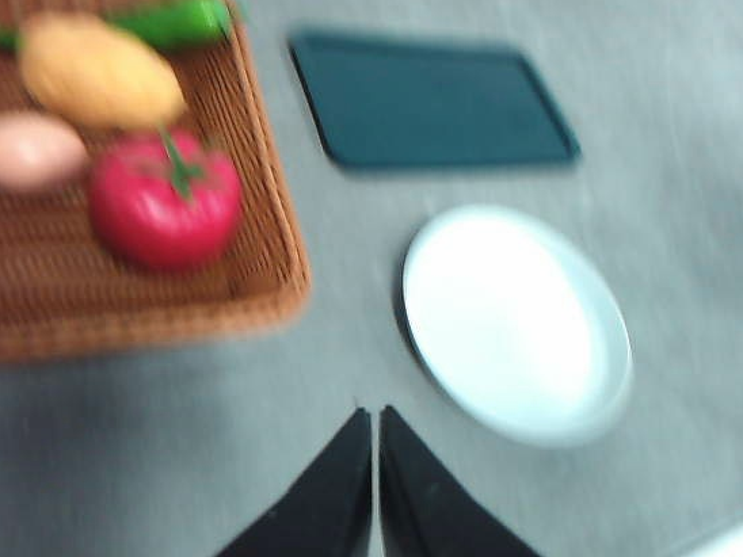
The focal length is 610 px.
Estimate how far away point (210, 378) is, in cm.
36.5
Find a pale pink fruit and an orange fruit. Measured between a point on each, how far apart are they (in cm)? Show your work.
Pale pink fruit: pixel (26, 153), depth ≈ 34.6 cm
Orange fruit: pixel (99, 72), depth ≈ 36.6 cm
Difference across the image ≈ 6.1 cm
Depth difference = 36.6 − 34.6 = 2.0 cm
Straight-line distance = √(difference across the image² + depth difference²) = √(6.1² + 2.0²) = 6.4 cm
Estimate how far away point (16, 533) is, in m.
0.29
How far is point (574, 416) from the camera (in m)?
0.43
